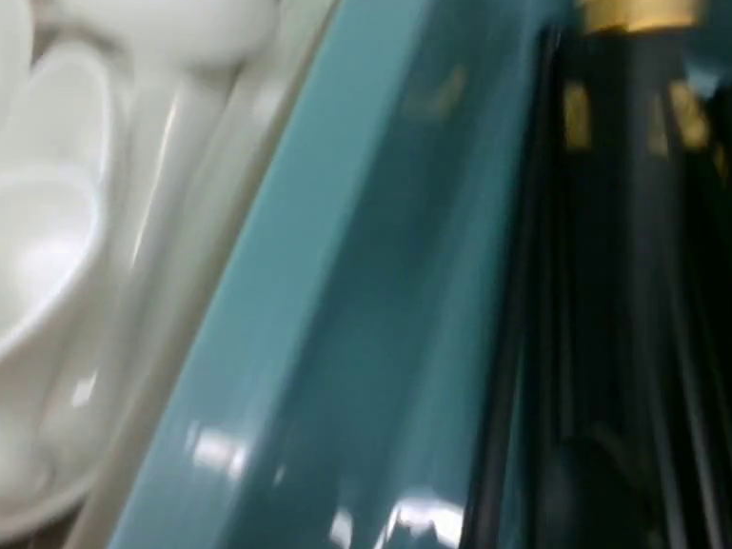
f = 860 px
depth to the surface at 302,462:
14.0 cm
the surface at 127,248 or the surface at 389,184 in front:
the surface at 389,184
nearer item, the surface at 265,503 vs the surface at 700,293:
the surface at 265,503
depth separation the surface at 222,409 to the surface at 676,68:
11.4 cm
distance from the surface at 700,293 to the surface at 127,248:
13.2 cm
